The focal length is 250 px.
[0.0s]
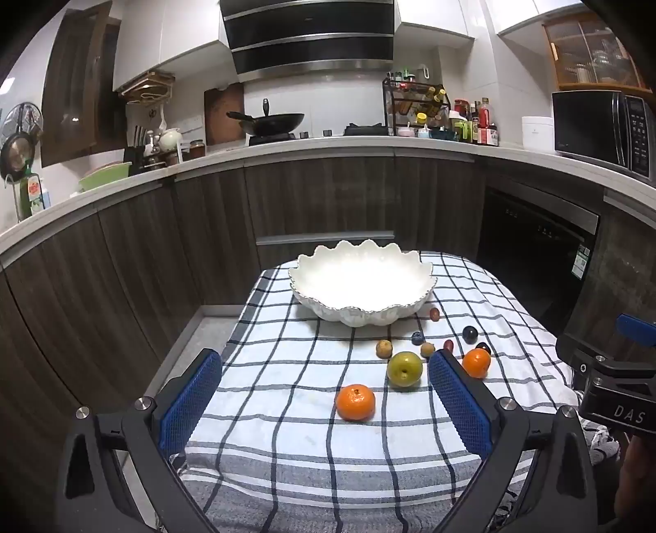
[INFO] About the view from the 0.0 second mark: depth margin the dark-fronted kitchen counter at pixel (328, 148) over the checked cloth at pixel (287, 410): 55.3 cm.
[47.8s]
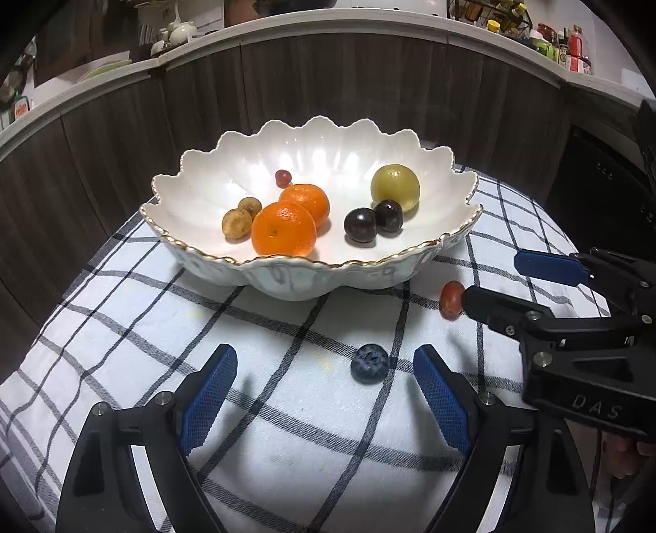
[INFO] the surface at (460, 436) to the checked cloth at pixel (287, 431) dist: 8.6 cm.
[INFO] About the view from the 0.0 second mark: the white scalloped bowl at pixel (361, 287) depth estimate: 53.6 cm.
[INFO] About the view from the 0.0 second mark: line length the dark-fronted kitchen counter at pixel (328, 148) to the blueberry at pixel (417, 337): 75.5 cm.
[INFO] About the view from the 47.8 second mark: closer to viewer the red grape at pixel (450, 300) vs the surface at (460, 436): The surface at (460, 436).
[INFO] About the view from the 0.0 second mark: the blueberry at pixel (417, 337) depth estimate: 37.5 cm.
